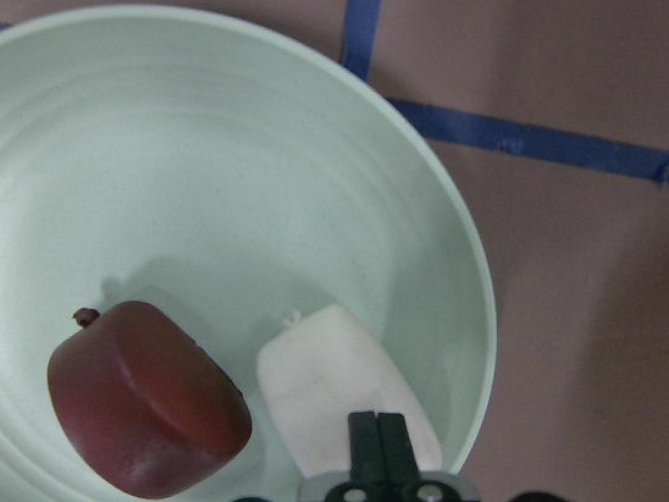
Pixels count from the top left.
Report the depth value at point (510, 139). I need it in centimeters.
Around 17.8 cm

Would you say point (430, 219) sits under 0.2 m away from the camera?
Yes

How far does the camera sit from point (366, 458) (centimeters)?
Around 13.2 cm

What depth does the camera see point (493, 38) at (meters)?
Around 0.169 m

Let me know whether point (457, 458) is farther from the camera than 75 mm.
Yes

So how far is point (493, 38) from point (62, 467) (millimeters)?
Around 207 mm

